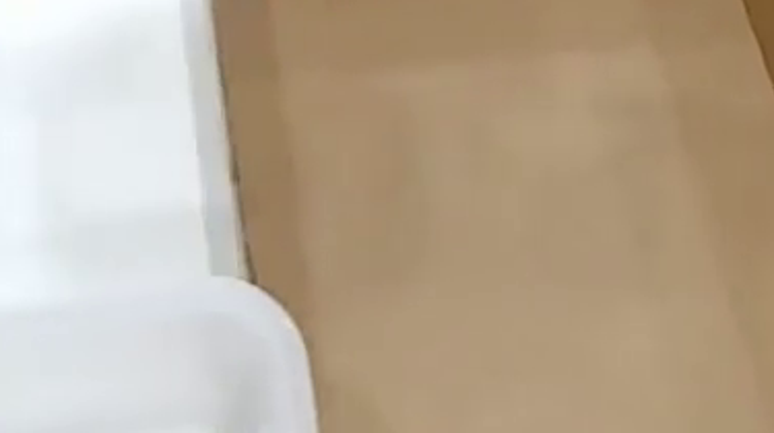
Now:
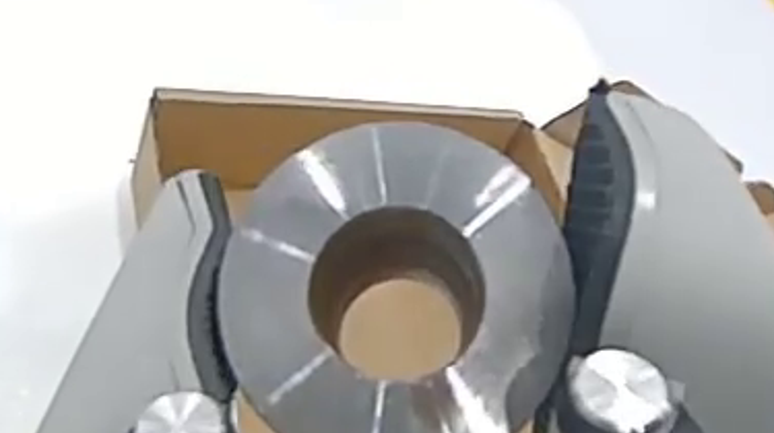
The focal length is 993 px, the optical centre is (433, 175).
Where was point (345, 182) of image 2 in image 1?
moved
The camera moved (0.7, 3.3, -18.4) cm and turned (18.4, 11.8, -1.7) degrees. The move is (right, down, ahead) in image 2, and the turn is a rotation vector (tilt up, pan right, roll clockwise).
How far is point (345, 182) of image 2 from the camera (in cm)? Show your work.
Match in image 1: it moved, so can't triangulate
Depth by eye ≈ 11.2 cm
